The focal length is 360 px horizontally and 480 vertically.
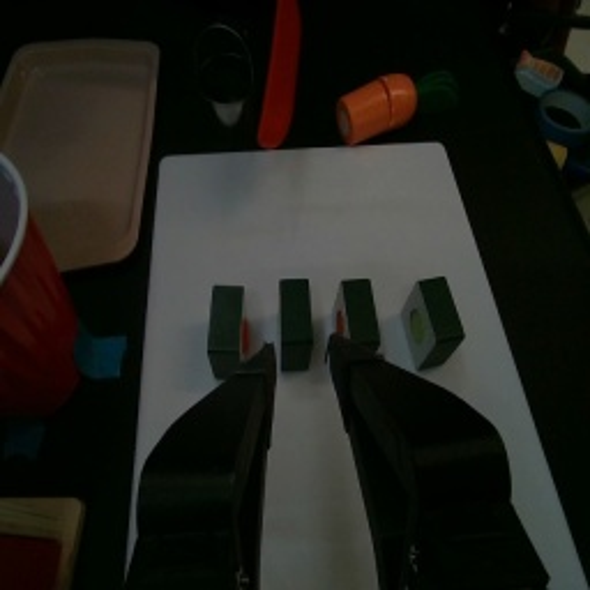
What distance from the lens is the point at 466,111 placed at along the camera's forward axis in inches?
13.64

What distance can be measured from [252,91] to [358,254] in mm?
169

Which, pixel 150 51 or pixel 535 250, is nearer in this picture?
pixel 535 250

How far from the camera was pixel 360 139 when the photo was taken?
0.316 meters

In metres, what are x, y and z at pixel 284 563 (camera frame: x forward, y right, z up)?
(0.198, -0.006, -0.110)

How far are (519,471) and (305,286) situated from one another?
0.160 meters

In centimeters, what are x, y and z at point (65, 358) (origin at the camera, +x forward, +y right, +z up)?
(21.3, -13.9, -2.6)

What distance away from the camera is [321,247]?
278 mm

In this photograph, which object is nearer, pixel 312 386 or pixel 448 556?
pixel 448 556

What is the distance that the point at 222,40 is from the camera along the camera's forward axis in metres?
0.364

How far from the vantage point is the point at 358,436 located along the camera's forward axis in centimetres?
11.8

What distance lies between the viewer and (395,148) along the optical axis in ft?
1.055

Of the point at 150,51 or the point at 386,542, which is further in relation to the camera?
the point at 150,51

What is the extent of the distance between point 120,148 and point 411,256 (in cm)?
25.9

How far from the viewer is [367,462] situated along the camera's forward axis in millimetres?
112

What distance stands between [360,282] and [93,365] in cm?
18.3

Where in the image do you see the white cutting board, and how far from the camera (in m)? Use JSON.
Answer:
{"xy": [300, 220], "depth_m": 0.287}

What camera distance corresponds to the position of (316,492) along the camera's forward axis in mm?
212
